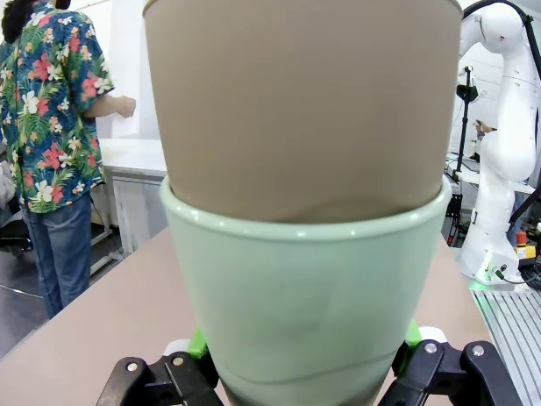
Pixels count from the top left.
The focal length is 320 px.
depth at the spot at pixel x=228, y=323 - 2.9 in
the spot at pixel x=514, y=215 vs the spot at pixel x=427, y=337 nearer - the spot at pixel x=427, y=337
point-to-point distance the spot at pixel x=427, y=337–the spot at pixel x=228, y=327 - 2.7 in
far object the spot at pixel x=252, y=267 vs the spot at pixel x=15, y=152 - the spot at pixel x=15, y=152
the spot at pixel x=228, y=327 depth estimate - 3.0 in
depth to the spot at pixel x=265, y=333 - 2.8 in
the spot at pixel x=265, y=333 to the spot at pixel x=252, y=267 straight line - 0.8 in
